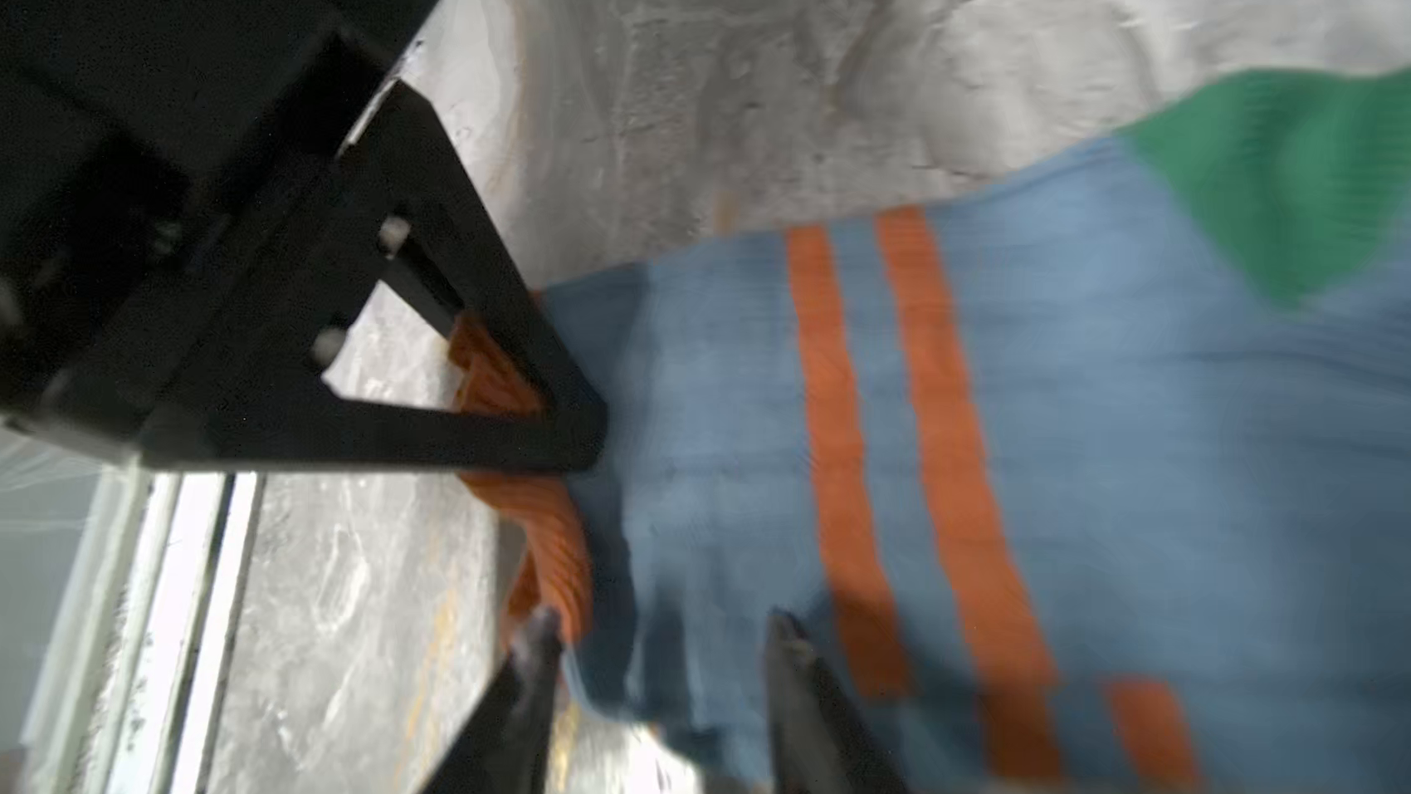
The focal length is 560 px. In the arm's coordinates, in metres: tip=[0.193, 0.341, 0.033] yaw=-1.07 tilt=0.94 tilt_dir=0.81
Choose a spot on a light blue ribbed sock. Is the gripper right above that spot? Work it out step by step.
Light blue ribbed sock: pixel (1098, 407)
Where the gripper would land: (689, 642)
Offset right in the picture ≈ 0.077 m
Offset up in the picture ≈ 0.036 m
Picture right, in the arm's axes = (cos(yaw), sin(yaw)) = (cos(-1.07), sin(-1.07)) = (0.480, -0.877)
Picture up, in the arm's axes = (-sin(yaw), cos(yaw)) = (0.877, 0.480)
Move = offset right × picture right + offset up × picture up = 0.077 × (0.480, -0.877) + 0.036 × (0.877, 0.480) = (0.069, -0.050) m
Target = tip + move = (0.193, 0.341) + (0.069, -0.050) = (0.262, 0.291) m
Length of the move = √(0.069² + (-0.050)²) = 0.085 m
Lined up (within 0.02 m)? 0.085 ≥ 0.02, so no
